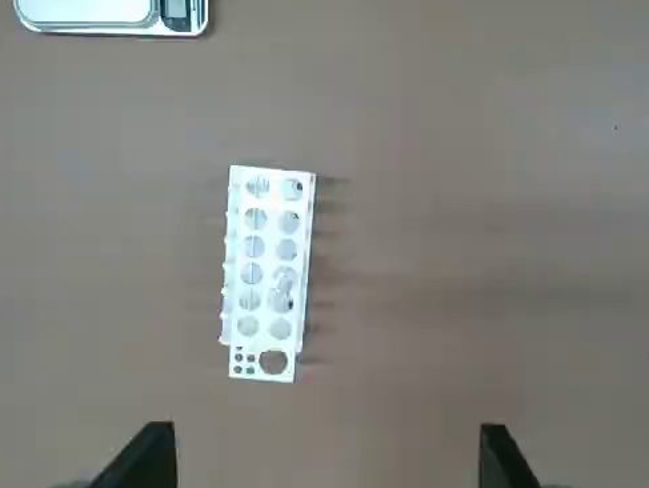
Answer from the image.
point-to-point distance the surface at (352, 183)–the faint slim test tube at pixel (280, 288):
16.1 centimetres
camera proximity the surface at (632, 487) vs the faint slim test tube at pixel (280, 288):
The faint slim test tube at pixel (280, 288)
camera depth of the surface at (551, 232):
61.0 centimetres
